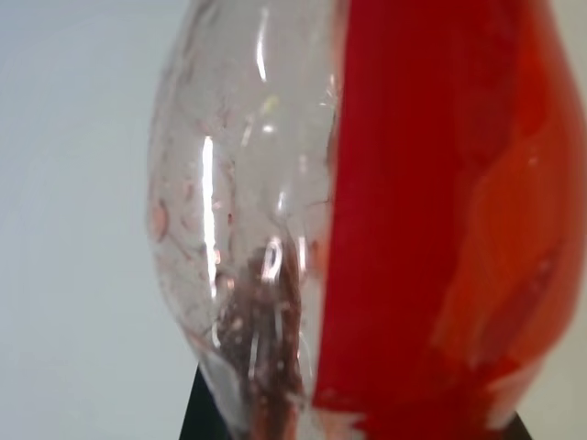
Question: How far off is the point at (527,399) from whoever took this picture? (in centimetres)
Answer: Approximately 21.0 centimetres.

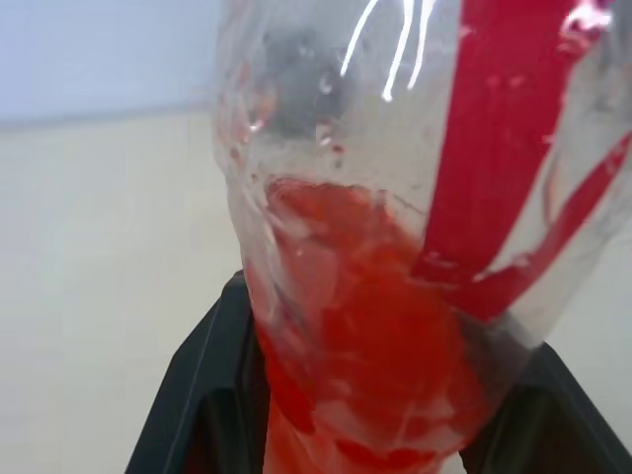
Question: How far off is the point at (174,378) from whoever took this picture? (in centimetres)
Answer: Approximately 6.1 centimetres.

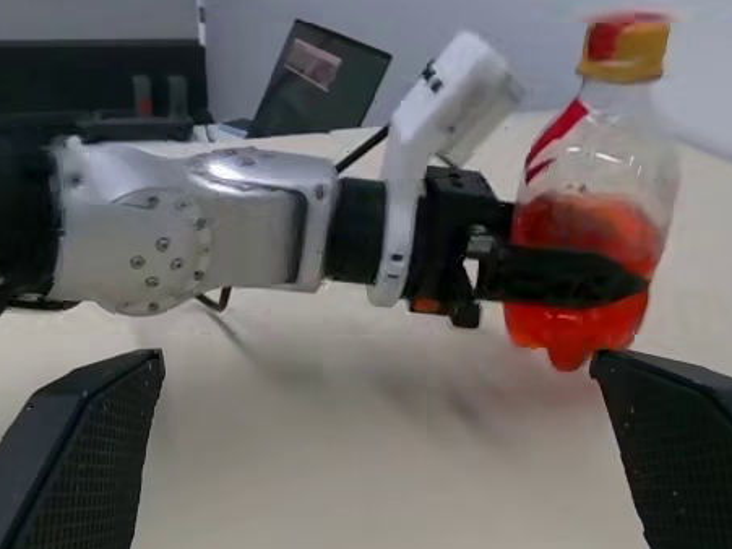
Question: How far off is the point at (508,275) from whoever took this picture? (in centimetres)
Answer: Approximately 27.6 centimetres.

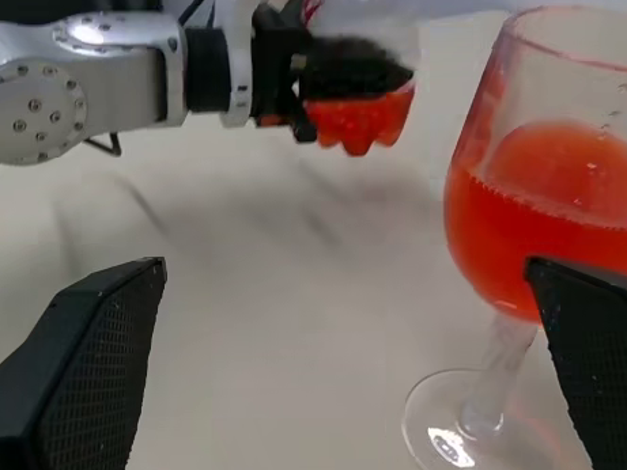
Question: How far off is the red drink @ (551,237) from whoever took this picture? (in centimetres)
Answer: Approximately 15.6 centimetres.

